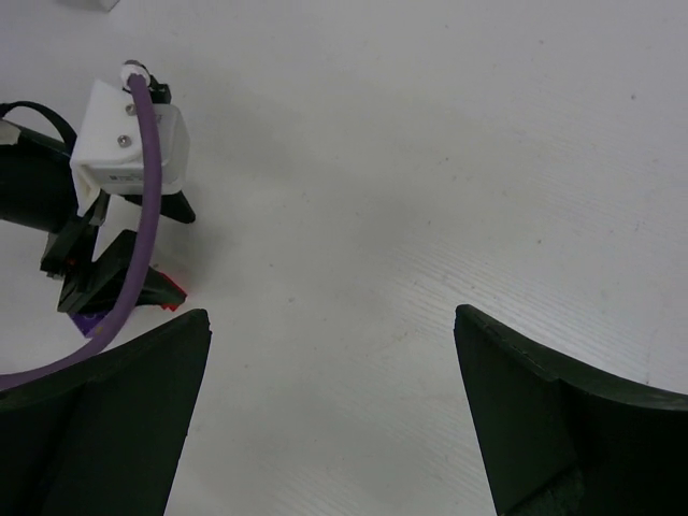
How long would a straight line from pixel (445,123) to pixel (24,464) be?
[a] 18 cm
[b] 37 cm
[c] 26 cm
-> [b] 37 cm
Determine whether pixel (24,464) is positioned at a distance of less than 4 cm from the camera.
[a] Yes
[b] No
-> [b] No
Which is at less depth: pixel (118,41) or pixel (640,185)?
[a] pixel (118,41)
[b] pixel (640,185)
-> [b] pixel (640,185)
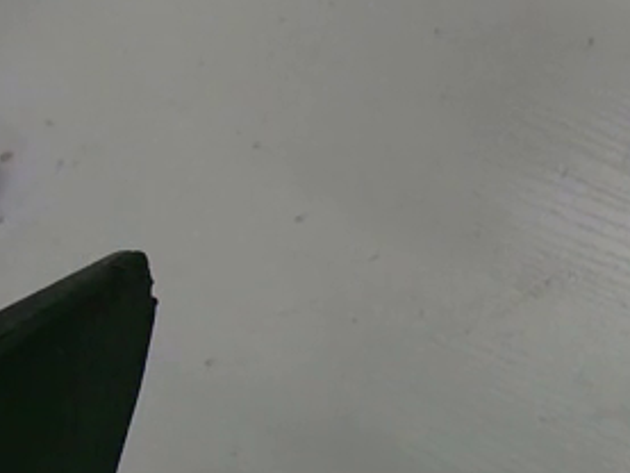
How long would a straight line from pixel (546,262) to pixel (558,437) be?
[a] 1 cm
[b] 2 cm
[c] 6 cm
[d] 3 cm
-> [c] 6 cm
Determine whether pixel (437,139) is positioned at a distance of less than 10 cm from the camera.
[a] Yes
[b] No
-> [b] No
